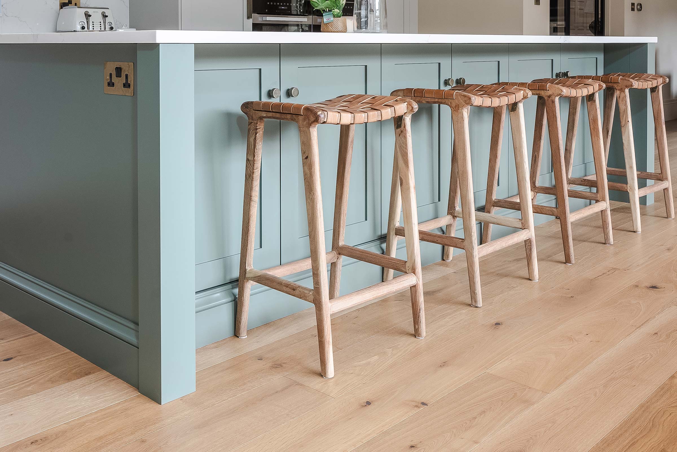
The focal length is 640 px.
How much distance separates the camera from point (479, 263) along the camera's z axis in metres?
2.68

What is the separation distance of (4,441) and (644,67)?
3.52 m

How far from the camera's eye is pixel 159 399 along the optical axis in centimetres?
154

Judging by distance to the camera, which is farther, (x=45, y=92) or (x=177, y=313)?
(x=45, y=92)

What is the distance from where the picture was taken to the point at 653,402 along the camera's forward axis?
1.50 meters

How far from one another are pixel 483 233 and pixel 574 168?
1021 mm

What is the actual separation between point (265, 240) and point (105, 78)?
0.68 metres

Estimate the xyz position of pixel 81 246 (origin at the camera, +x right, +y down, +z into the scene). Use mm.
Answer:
(-730, 58, 1806)

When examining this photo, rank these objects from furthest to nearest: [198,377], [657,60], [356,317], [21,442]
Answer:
[657,60] > [356,317] > [198,377] > [21,442]

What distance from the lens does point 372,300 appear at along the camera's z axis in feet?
7.38

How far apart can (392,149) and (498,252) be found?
79 centimetres

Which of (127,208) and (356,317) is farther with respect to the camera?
(356,317)

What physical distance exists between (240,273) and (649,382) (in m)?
1.14

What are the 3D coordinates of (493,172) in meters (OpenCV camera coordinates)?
(0.64, -0.22, 2.62)

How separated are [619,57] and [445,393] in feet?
9.15

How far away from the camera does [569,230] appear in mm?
2615

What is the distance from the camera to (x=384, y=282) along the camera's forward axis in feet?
5.85

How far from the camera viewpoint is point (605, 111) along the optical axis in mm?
3268

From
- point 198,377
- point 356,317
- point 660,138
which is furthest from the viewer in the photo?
point 660,138

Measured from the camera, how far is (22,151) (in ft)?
6.50

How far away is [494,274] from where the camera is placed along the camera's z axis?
8.30 ft

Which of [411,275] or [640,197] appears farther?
[640,197]

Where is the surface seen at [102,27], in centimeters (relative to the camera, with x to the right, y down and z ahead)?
(-126, -106, 340)
